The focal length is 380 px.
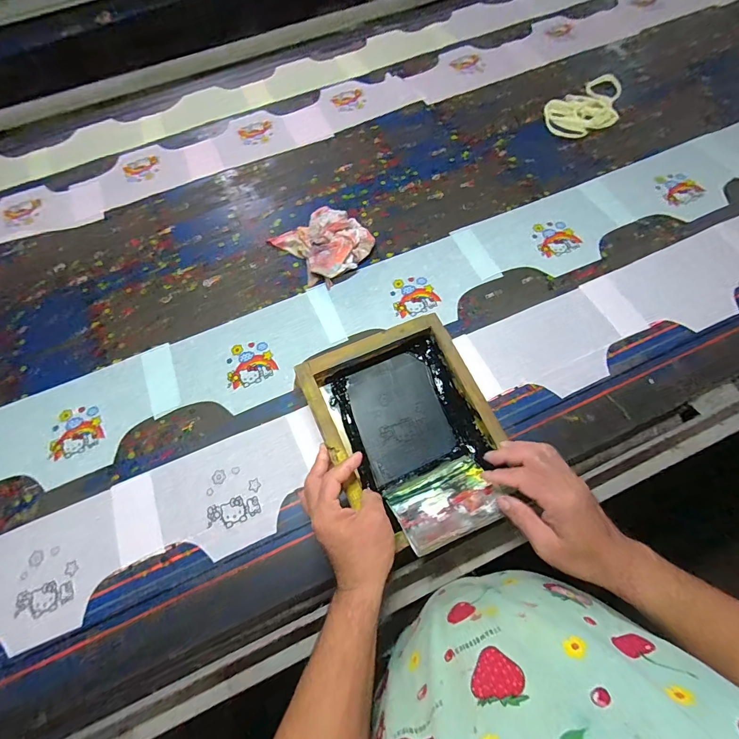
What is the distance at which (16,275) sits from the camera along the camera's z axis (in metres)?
0.71

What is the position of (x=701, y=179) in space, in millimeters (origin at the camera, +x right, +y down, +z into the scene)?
(630, -361, 716)

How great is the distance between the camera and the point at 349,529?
0.40m

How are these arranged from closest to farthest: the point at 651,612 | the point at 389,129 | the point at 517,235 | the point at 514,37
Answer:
the point at 651,612, the point at 517,235, the point at 389,129, the point at 514,37

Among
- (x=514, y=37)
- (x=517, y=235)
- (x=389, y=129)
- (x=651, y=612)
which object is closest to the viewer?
(x=651, y=612)

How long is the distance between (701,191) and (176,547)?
107.5cm

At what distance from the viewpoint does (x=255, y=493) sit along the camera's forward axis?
20.72 inches

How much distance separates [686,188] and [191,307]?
94.5cm

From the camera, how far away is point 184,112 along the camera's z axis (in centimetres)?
88.4

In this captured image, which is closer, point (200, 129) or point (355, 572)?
point (355, 572)

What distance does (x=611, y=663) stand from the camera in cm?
29.2

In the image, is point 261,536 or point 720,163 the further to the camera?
point 720,163

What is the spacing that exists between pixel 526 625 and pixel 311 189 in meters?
0.79

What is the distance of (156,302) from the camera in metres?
0.67

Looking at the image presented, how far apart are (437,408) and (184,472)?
377 mm

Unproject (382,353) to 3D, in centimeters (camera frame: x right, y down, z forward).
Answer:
(2.0, -2.4, 56.5)

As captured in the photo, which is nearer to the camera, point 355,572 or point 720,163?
point 355,572

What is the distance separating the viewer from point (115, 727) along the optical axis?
43.5 centimetres

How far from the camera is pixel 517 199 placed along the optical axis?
2.415ft

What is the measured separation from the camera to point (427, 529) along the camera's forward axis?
1.428 feet

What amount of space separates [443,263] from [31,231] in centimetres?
80.8

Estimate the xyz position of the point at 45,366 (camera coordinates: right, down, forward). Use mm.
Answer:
(-536, -5, 623)

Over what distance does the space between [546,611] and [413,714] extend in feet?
0.50
